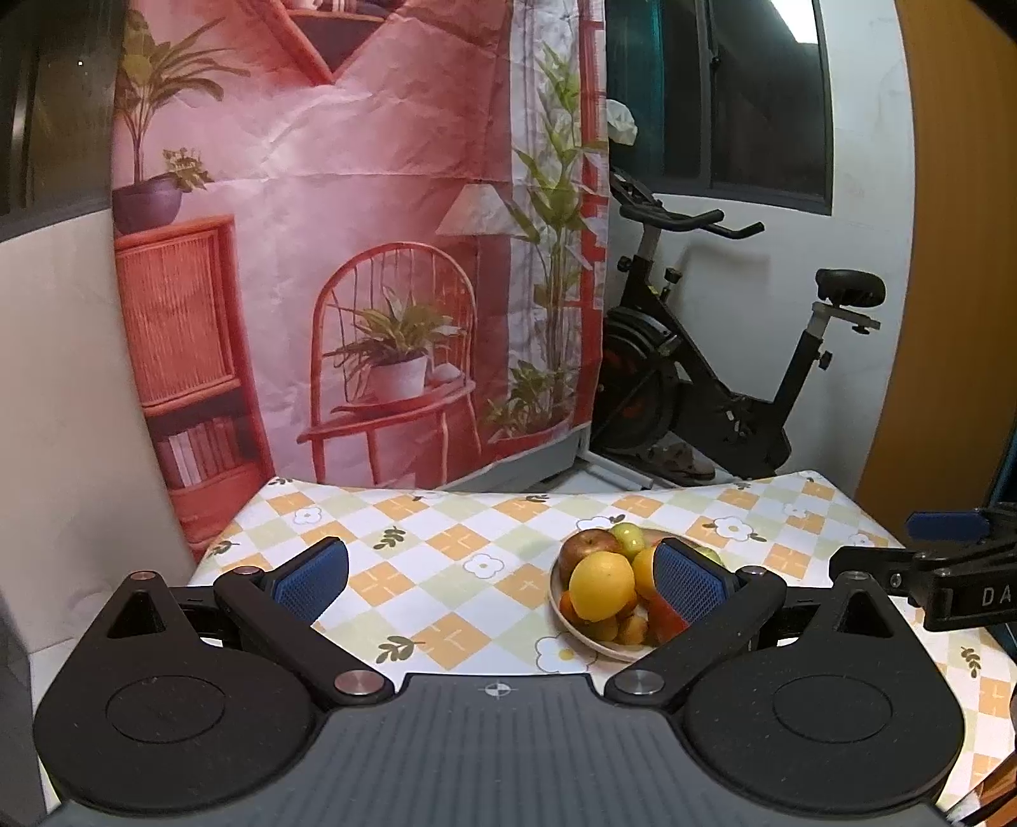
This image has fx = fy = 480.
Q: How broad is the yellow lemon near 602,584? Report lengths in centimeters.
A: approximately 5.8 cm
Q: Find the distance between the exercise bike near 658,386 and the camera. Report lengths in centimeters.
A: approximately 144.7 cm
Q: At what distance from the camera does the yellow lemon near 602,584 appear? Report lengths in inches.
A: approximately 15.0 in
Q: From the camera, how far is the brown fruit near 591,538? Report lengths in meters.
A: approximately 0.462 m
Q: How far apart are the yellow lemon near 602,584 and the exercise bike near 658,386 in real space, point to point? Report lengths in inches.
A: approximately 46.3 in
